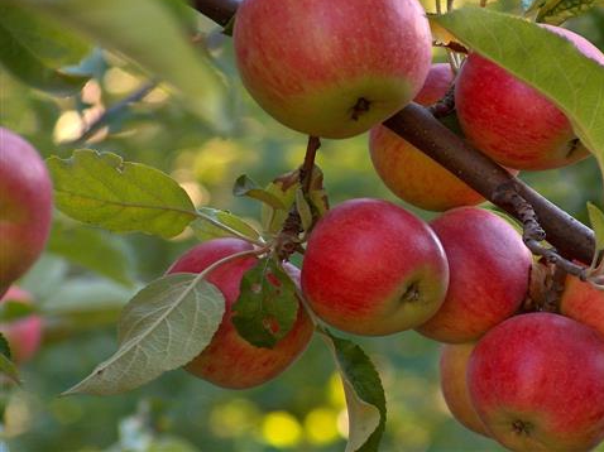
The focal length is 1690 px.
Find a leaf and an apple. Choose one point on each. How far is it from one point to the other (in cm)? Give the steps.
Leaf: at (550, 72), depth: about 62.8 cm
Apple: at (332, 46), depth: about 62.8 cm
Gap in the image plane: about 8.2 cm
Depth gap = 62.8 - 62.8 = 0.0 cm
Straight-line distance = sqrt(gap in the image plane^2 + depth gap^2) = sqrt(8.2^2 + 0.0^2) = 8.2 cm
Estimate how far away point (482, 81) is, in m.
0.70
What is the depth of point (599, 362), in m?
0.71
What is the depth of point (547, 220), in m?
0.70
